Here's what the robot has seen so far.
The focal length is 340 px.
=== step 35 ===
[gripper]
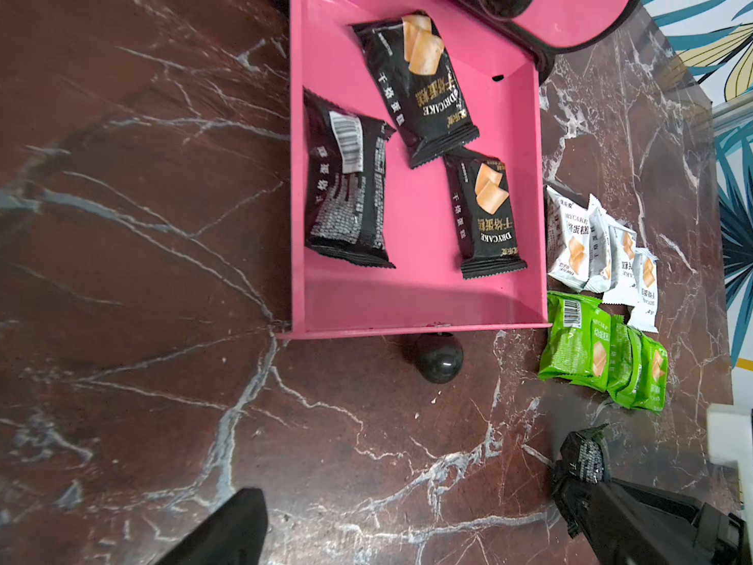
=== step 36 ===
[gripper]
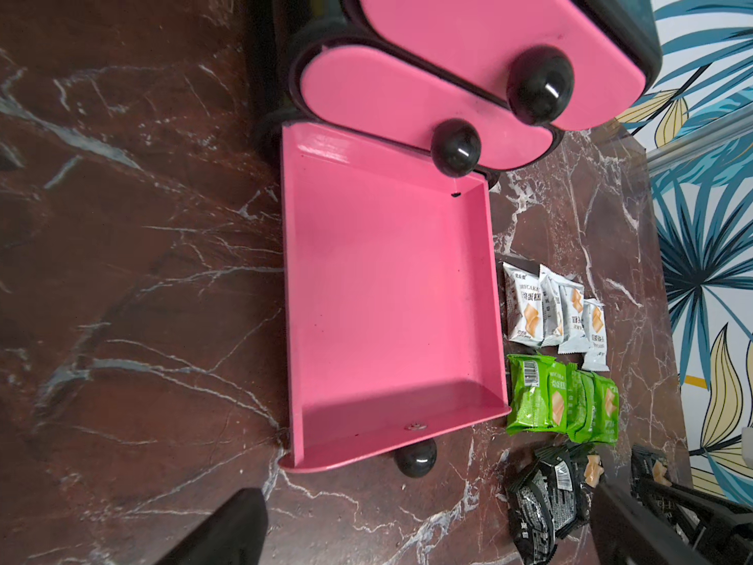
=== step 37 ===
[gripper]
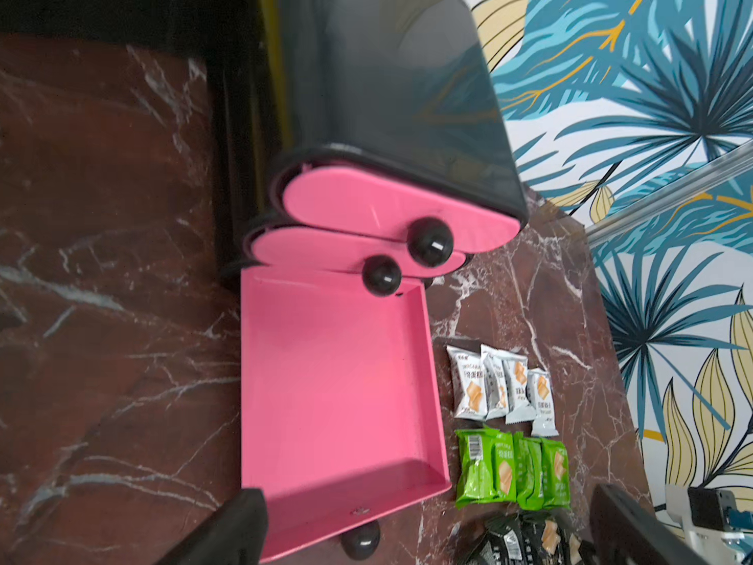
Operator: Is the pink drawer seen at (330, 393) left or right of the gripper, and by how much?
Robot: left by 8.4 cm
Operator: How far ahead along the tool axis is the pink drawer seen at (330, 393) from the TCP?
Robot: 17.2 cm
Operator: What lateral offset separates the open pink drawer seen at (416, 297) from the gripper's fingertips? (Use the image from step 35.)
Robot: left by 0.7 cm
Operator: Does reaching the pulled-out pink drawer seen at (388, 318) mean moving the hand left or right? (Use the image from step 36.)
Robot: left
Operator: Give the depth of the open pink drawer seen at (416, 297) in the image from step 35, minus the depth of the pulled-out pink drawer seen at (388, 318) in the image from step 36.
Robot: -4.3 cm
